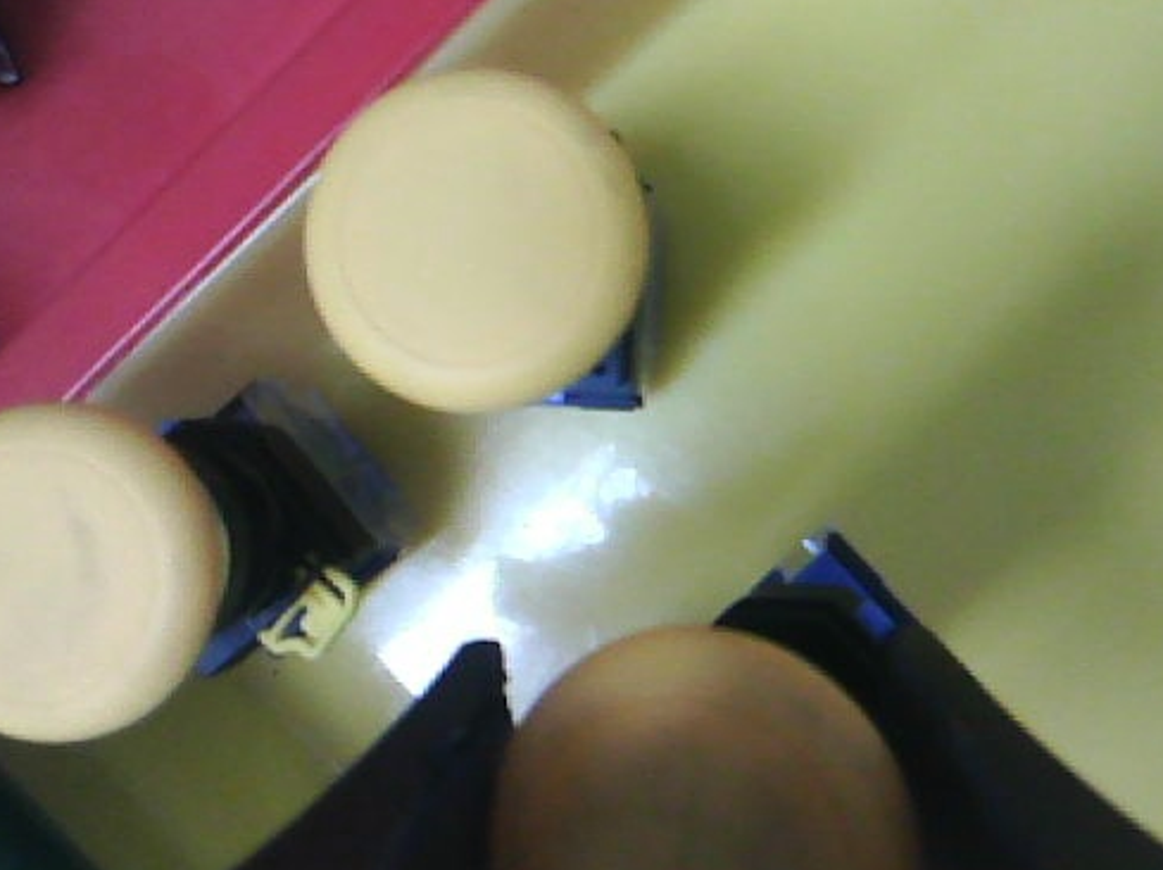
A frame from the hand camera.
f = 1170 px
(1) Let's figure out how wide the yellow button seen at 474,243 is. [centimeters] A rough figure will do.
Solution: Around 4 cm.
